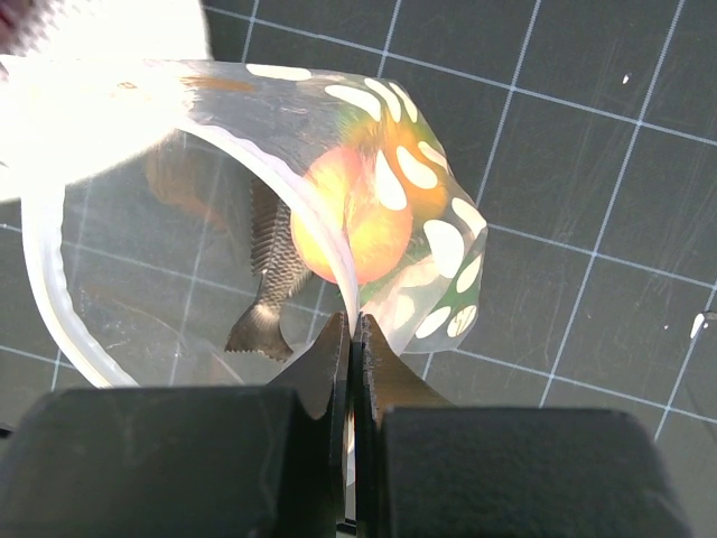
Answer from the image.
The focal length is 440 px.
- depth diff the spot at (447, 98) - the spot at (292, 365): 254 mm
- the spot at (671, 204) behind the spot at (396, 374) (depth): 261 mm
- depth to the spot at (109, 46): 337 mm
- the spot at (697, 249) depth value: 355 mm
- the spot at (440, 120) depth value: 350 mm
